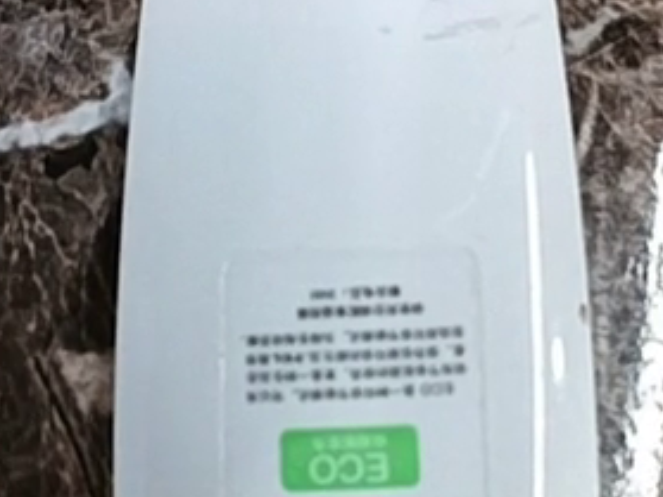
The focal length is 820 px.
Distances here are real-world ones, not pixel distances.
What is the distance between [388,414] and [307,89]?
0.129 ft

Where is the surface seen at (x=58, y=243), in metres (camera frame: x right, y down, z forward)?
(-0.039, -0.001, 0.112)

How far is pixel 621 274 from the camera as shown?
0.106 meters

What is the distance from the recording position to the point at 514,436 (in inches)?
3.32

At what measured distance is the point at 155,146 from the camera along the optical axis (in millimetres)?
96

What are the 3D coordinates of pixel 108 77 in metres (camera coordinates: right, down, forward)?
(-0.034, -0.026, 0.118)

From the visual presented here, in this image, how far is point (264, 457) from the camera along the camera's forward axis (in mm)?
85

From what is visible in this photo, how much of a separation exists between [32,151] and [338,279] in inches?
2.17

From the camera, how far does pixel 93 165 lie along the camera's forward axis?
11.4 cm

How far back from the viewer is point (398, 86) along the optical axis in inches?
3.77

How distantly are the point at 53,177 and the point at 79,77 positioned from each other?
0.016m

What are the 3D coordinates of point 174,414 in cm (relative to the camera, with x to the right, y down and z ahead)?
(-1.7, 1.8, 8.7)

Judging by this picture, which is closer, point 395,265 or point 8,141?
point 395,265

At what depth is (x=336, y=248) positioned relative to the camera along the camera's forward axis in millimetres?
91

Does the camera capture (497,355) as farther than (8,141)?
No

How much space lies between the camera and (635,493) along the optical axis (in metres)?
0.098

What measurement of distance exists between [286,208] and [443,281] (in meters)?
0.020

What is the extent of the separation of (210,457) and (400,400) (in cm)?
2.1

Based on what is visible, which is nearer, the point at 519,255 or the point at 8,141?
the point at 519,255

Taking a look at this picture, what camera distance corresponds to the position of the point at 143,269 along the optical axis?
0.302 ft

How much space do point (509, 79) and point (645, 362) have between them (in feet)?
0.137
